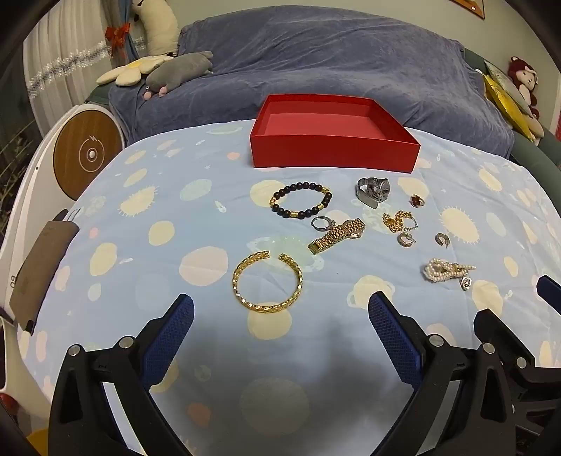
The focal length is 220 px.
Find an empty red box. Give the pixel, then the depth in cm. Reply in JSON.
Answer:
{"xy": [333, 151], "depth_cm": 27.1}

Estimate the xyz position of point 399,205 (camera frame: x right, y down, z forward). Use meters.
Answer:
(0.145, -0.038, 0.237)

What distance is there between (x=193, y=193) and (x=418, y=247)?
27.9 cm

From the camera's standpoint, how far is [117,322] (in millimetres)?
154

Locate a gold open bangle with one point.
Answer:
(267,285)

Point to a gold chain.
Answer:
[398, 221]

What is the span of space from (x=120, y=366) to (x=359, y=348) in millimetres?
151

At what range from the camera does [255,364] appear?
0.138m

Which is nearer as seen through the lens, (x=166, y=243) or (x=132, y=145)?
(x=166, y=243)

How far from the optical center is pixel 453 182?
0.873 ft

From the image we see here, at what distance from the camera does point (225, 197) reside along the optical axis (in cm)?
25.7

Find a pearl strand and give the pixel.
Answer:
[447,270]

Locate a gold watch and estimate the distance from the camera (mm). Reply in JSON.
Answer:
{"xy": [336, 235], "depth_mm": 203}

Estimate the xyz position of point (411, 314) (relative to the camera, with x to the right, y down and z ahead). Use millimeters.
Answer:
(109, 67, 152)

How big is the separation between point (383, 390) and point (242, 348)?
0.366 feet

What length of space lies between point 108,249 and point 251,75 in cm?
101.6

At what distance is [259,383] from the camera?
5.04 inches

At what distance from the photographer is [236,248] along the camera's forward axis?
8.14 inches

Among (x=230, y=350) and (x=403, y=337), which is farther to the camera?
(x=230, y=350)

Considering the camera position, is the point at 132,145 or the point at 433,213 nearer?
the point at 433,213

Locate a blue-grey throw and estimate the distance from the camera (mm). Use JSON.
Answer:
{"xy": [315, 63], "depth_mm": 886}

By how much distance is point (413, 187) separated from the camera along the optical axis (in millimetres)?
257

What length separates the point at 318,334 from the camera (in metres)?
0.151
